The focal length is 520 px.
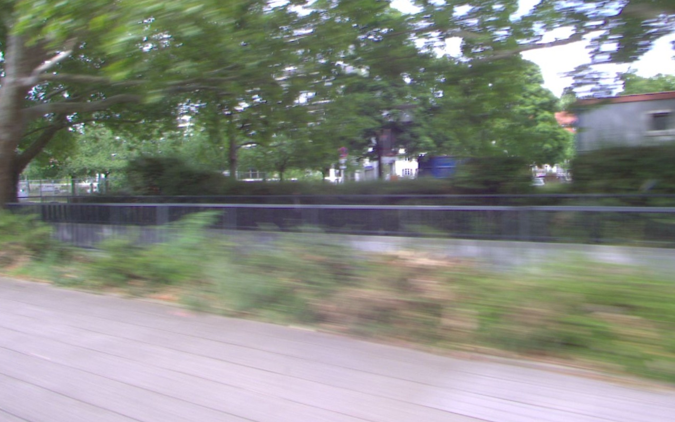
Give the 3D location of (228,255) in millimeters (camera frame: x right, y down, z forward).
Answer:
(-1226, 473, 5957)

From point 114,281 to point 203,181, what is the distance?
1026 cm

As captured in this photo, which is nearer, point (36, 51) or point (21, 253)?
point (21, 253)

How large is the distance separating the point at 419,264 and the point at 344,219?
8.02 meters

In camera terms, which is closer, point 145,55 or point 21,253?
point 145,55

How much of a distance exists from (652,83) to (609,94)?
1238 centimetres

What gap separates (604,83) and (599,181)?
2402mm

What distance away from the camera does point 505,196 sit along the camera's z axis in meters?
12.0

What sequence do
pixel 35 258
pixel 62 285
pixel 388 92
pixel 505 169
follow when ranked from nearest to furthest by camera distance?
pixel 62 285 → pixel 35 258 → pixel 505 169 → pixel 388 92

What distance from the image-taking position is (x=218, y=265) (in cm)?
593

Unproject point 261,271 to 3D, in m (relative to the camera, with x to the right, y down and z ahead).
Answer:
(-0.86, 0.66, 6.09)

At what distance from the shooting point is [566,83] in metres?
11.4

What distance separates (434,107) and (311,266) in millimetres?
26689

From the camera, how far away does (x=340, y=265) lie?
544 centimetres

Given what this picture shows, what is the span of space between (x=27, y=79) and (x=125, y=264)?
4943mm

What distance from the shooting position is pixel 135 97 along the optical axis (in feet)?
38.6

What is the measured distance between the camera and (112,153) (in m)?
55.7

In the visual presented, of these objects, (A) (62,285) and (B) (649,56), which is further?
(B) (649,56)

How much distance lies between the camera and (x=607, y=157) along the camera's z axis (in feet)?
32.4

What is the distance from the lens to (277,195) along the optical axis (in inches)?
566

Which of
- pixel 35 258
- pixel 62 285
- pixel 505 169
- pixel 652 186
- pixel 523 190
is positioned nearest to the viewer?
pixel 62 285

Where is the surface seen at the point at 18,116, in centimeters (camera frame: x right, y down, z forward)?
(-566, -162, 946)

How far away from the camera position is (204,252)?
5.98 metres
